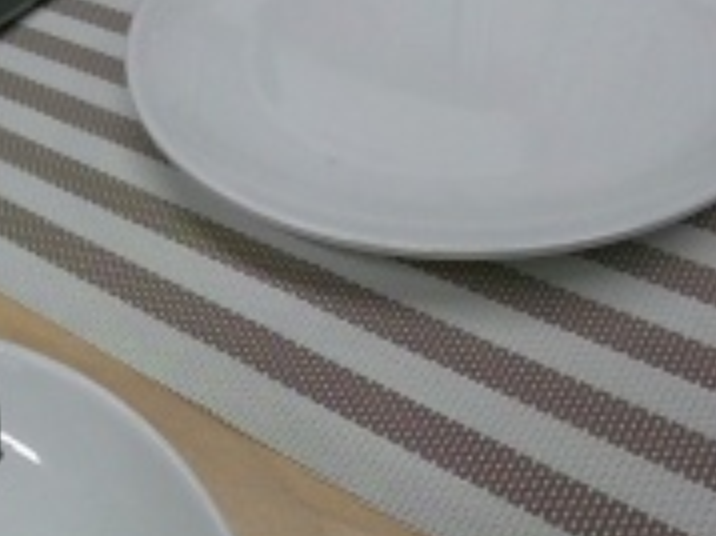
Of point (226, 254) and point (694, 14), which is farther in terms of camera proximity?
point (694, 14)

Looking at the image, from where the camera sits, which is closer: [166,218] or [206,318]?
[206,318]

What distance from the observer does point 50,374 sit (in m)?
0.17

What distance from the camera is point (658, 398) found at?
19.3cm

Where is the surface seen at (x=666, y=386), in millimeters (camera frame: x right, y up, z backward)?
(66, -25, -194)

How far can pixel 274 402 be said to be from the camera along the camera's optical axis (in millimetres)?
197

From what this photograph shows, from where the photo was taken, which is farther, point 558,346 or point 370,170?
point 370,170

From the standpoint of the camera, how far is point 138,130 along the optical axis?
263 millimetres

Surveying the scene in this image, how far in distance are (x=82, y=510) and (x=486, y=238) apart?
0.347ft

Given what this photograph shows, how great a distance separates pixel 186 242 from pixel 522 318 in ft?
0.29

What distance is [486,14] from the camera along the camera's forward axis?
11.10 inches

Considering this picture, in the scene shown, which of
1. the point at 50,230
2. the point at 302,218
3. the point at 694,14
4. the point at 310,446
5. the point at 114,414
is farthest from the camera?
the point at 694,14

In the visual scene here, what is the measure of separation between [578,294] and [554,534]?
0.06 m

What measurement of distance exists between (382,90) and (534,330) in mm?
94

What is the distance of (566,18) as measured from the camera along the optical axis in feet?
0.91

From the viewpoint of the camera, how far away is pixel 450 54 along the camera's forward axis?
270 millimetres

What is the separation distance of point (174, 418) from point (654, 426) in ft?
0.34

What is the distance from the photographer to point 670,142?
9.22 inches

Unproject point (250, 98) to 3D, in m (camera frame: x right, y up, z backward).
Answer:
(-0.033, 0.052, -0.261)

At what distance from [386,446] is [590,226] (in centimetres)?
6.9

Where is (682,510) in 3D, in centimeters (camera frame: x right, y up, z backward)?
(6.3, -4.7, -17.6)

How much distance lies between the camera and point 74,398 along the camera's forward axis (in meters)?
0.17

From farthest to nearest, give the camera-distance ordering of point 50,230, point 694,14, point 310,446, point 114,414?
point 694,14 > point 50,230 > point 310,446 > point 114,414
